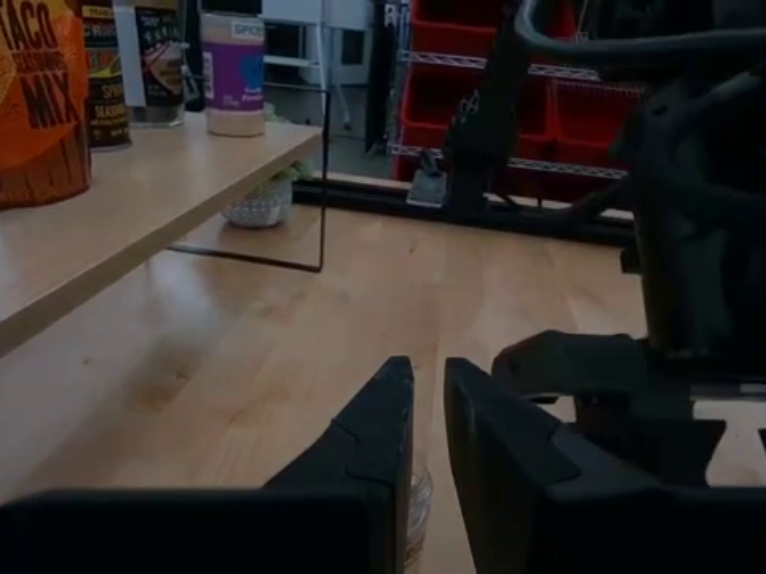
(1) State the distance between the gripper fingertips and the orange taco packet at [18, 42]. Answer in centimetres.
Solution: 24.1 centimeters
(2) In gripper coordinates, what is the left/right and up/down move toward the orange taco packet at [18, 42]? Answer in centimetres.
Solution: 17.0 centimeters left, 8.2 centimeters up
